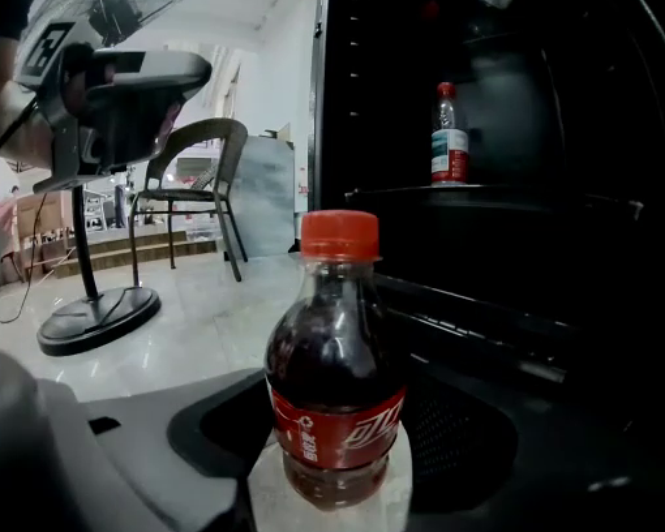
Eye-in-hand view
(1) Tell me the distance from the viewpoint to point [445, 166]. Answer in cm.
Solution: Point [445, 166] sits about 27.7 cm away.
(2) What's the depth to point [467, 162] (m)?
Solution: Depth: 0.272 m.
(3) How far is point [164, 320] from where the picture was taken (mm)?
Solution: I'd estimate 425 mm.
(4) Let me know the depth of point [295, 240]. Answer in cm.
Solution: Roughly 148.9 cm.
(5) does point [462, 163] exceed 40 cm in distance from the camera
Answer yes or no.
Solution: No
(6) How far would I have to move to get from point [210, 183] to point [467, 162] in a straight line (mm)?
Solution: About 1271 mm, straight-line.
